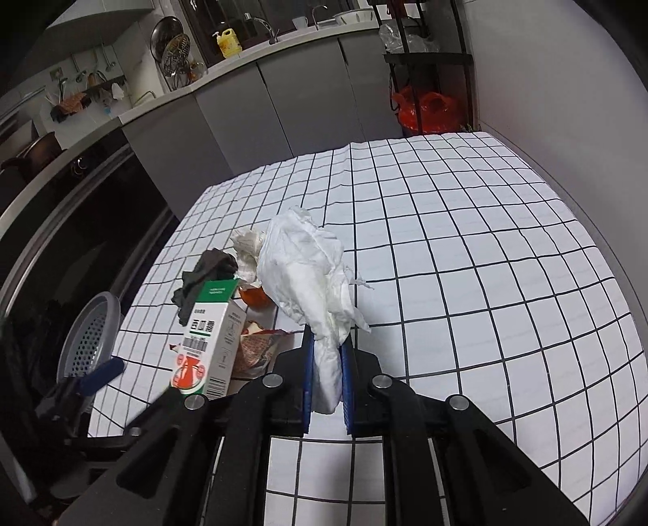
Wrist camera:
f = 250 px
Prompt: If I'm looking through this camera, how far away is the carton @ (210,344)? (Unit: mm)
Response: 166mm.

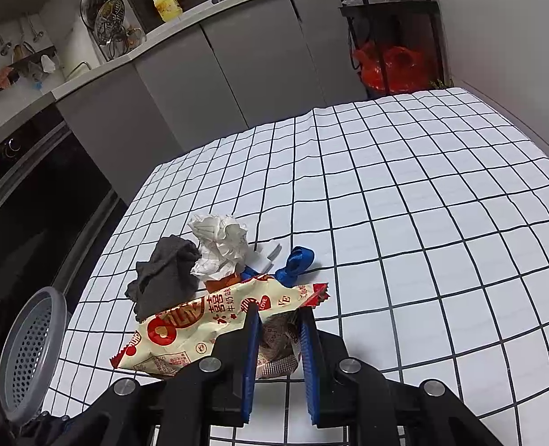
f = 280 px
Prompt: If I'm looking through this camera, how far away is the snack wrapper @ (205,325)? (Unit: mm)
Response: 129mm.

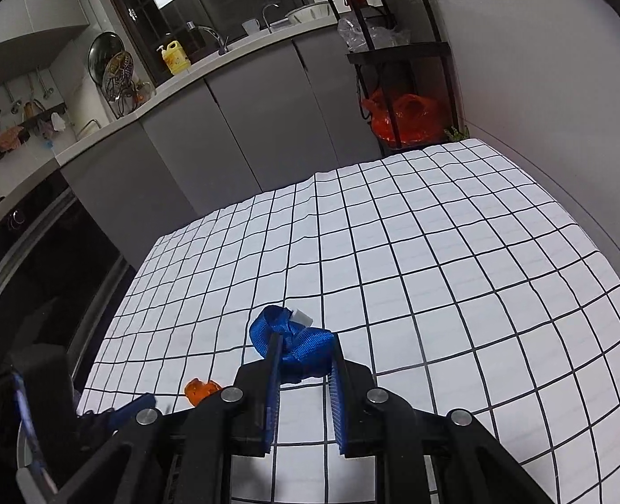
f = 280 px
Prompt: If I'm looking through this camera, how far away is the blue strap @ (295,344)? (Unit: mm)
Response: 109mm.

